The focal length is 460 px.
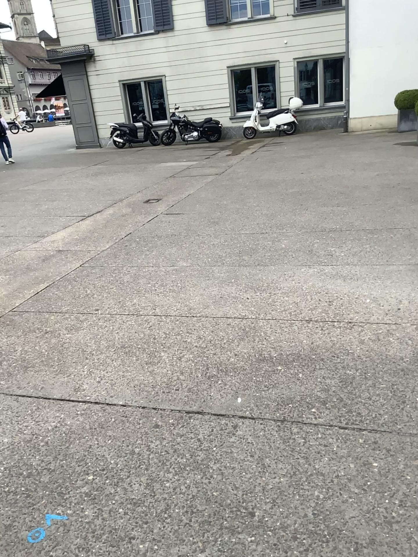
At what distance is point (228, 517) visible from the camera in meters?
1.83

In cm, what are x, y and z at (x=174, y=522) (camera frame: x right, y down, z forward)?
(-13, 99, 184)

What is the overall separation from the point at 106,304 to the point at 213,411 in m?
1.81

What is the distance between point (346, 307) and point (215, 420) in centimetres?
149

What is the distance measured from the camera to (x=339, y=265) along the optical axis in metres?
4.18

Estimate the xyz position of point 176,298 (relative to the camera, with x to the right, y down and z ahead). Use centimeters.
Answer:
(-27, 22, 391)

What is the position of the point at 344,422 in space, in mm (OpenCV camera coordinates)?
(660, 727, 2248)

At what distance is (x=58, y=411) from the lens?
8.61 feet

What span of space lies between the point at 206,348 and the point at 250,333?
34cm

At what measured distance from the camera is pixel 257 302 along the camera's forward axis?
3.65m

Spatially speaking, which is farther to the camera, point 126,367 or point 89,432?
point 126,367

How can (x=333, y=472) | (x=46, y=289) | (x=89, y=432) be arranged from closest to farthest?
(x=333, y=472) < (x=89, y=432) < (x=46, y=289)

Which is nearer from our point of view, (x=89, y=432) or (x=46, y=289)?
(x=89, y=432)

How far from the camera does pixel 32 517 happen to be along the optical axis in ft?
6.40

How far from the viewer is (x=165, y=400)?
8.51ft

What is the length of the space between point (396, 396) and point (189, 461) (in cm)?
110

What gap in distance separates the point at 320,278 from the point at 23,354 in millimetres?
2423

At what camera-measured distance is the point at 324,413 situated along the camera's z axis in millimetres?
2328

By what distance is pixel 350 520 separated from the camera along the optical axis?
1750mm

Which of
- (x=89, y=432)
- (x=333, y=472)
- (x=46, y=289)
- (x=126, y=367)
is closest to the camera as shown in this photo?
(x=333, y=472)

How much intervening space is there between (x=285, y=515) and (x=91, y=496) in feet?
2.76

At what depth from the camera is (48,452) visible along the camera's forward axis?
232cm
